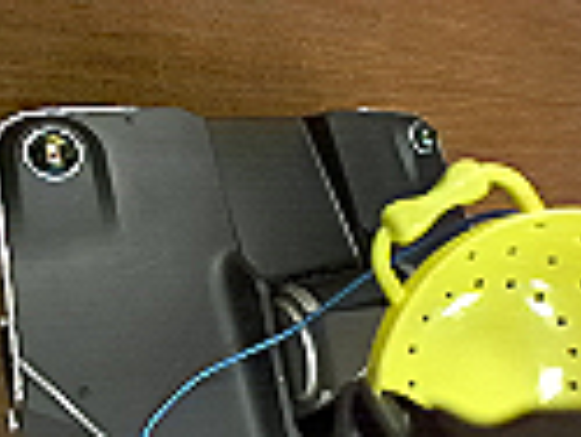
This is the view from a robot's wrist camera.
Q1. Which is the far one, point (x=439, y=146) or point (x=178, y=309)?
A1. Point (x=439, y=146) is the farther one.

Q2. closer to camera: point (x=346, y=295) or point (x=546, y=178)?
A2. point (x=346, y=295)

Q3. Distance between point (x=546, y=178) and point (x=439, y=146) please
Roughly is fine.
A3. That's roughly 432 millimetres.

